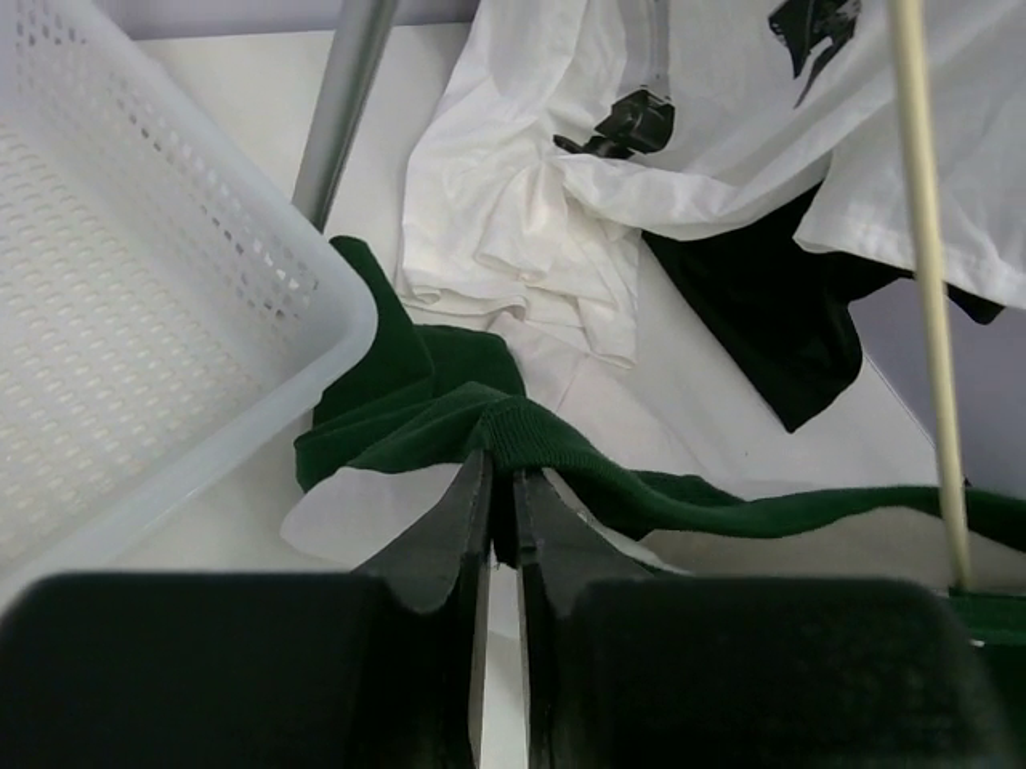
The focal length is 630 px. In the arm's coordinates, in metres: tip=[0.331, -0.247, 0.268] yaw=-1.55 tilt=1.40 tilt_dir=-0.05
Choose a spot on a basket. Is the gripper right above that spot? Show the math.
Basket: pixel (180, 316)
Spot straight below the gripper: (507, 471)
Offset right in the image ~ -0.125 m
Offset up in the image ~ 0.175 m
Image right, in the arm's axes = (cos(yaw), sin(yaw)) = (cos(-1.55), sin(-1.55)) = (0.021, -1.000)
Image up, in the arm's axes = (-sin(yaw), cos(yaw)) = (1.000, 0.021)
Move = offset right * image right + offset up * image up = -0.125 * (0.021, -1.000) + 0.175 * (1.000, 0.021) = (0.172, 0.129) m
Target = tip + move = (0.331, -0.247) + (0.172, 0.129) = (0.503, -0.118) m
Distance to move = sqrt(0.172**2 + 0.129**2) = 0.215 m
Lined up (within 0.02 m)? 0.215 >= 0.02, so no
